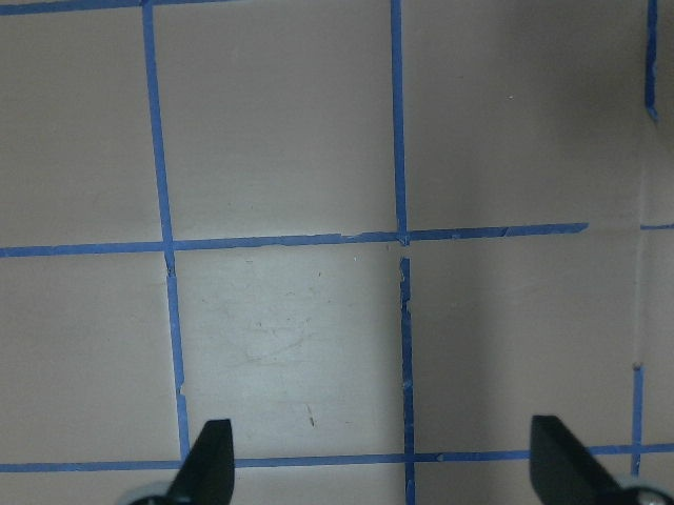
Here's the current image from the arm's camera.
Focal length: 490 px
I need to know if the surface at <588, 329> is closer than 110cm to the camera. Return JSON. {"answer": true}
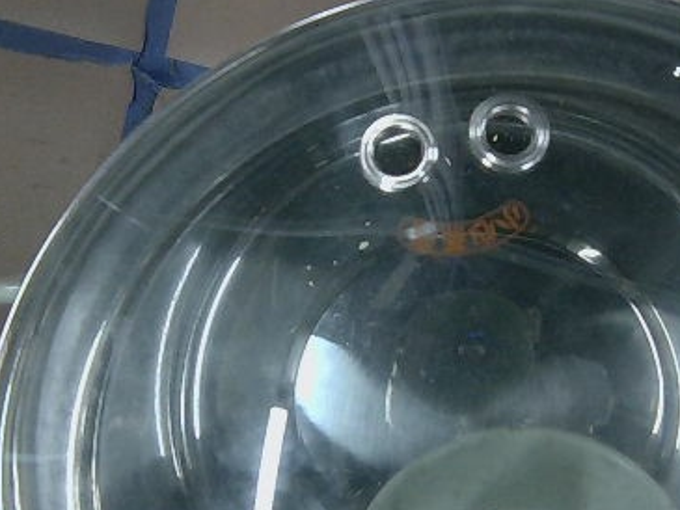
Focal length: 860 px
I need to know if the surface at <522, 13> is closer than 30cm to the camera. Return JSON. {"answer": true}
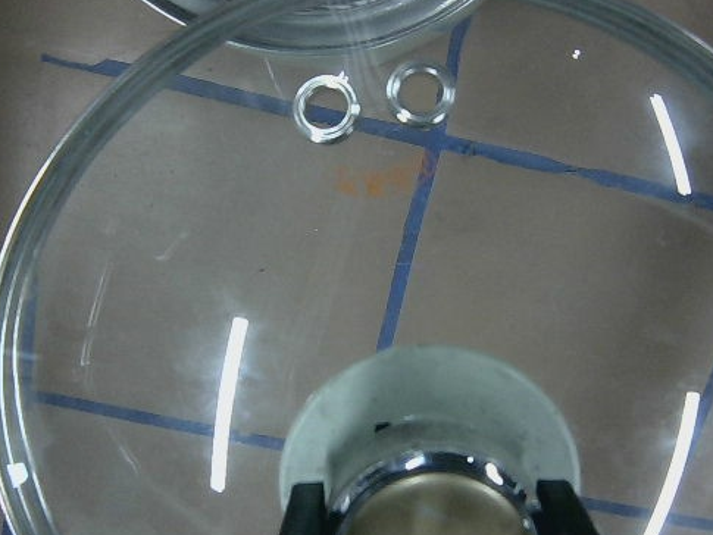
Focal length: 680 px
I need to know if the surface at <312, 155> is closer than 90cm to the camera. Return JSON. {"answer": true}
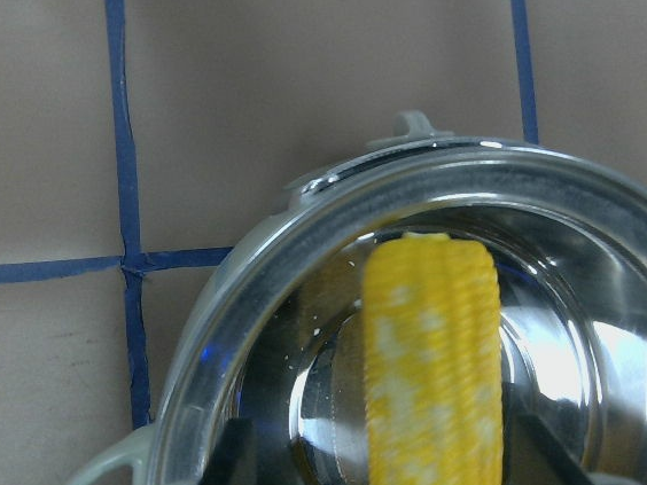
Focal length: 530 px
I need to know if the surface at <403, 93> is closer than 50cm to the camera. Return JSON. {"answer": true}
